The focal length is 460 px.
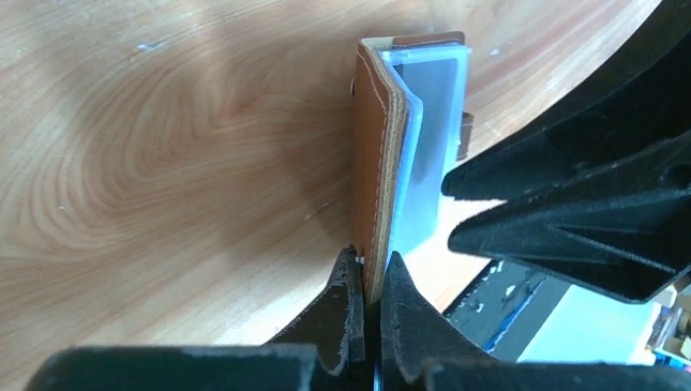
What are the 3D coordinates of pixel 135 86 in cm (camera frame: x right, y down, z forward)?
(-6.0, -3.1, 13.7)

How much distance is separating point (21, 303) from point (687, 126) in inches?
8.56

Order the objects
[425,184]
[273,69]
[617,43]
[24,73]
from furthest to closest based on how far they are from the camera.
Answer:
[617,43]
[425,184]
[273,69]
[24,73]

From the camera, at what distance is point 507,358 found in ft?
1.202

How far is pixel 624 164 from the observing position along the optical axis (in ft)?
0.463

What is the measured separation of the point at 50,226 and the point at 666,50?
0.195 m

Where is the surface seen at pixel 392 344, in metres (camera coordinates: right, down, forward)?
(0.008, 0.025, 0.076)

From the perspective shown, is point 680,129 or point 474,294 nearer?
point 680,129

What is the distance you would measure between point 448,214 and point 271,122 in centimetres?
13.2

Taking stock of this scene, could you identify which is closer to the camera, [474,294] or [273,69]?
[273,69]

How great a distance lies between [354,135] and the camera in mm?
182

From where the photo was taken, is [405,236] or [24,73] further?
[405,236]

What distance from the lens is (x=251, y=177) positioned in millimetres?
170

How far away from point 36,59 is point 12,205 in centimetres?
3.7

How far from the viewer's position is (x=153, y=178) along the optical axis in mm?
146

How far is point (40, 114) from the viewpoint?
123 millimetres

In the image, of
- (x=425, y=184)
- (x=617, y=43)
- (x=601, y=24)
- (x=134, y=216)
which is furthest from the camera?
(x=617, y=43)

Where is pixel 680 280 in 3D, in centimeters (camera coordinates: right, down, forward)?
(12.9, 3.2, 16.7)

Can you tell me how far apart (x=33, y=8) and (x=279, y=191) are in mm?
91

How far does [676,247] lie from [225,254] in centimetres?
15.9

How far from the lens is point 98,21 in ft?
0.416

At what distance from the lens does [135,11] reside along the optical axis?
0.132 metres

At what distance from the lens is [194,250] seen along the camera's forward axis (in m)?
0.161
